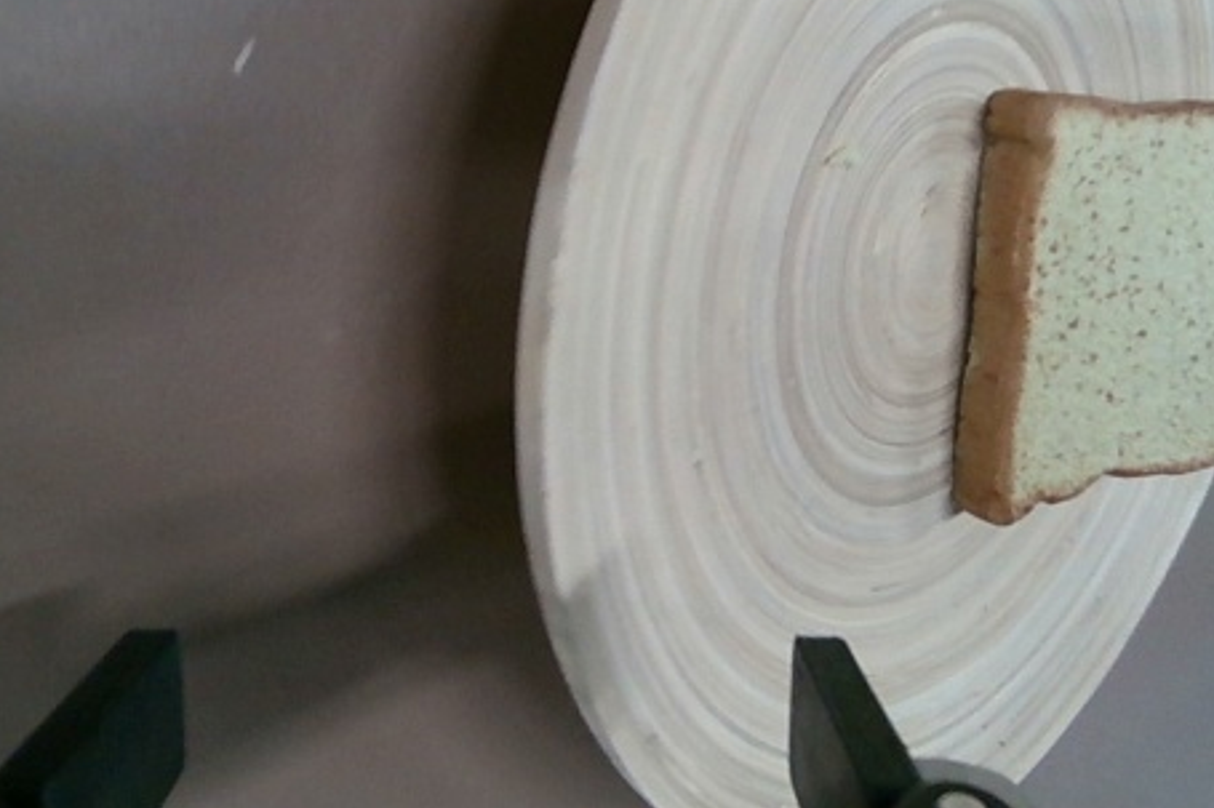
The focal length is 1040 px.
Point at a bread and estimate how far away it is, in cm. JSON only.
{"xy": [1159, 300], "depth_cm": 27.8}
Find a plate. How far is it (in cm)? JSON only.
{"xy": [815, 310], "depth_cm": 22.9}
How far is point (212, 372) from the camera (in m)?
0.174
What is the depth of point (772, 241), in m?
0.209
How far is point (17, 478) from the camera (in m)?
0.159
